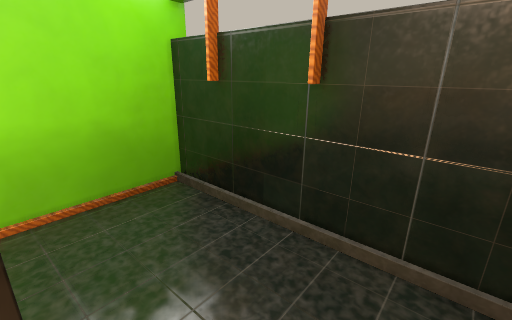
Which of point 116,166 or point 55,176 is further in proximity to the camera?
point 116,166

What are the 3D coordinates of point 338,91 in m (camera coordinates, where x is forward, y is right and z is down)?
(1.337, 0.423, -0.351)

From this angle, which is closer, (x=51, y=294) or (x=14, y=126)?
(x=51, y=294)

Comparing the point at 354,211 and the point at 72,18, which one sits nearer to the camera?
the point at 354,211

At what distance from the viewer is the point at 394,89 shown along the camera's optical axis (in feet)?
3.846

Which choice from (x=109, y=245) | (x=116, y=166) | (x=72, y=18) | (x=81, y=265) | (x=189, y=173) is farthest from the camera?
(x=189, y=173)

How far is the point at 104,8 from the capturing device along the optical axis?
1.737m

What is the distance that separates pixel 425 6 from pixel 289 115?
78.5cm

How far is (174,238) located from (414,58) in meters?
1.540

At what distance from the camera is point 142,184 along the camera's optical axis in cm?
220.6

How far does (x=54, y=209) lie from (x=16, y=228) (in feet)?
0.698

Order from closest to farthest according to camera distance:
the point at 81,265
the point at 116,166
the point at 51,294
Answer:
the point at 51,294, the point at 81,265, the point at 116,166

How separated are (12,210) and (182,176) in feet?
3.711

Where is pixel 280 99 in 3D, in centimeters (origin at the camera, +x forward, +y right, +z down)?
(157.6, 14.8, -36.5)

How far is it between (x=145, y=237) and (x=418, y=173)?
1.514 m

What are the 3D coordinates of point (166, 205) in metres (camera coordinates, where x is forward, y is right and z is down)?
(1.967, -0.675, 0.343)

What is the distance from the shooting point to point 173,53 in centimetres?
214.8

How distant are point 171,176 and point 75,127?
0.864 metres

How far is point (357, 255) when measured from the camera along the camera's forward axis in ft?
4.591

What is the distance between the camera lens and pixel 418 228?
1238 mm

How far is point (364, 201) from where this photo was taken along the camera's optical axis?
1380mm

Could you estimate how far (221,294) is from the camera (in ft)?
3.842

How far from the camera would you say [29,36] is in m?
1.487
